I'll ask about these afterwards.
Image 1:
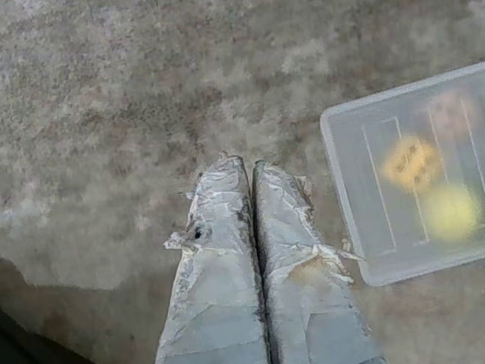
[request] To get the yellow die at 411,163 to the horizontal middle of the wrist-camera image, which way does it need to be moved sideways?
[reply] left
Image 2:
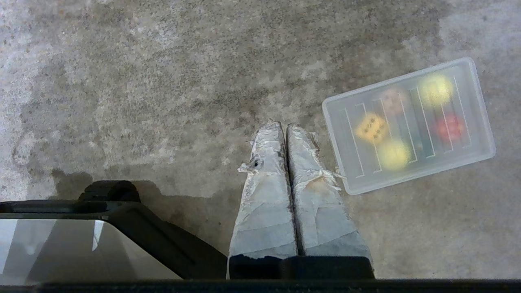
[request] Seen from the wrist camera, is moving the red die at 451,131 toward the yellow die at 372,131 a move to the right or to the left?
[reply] left
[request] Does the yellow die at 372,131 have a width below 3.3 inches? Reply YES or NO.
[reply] YES
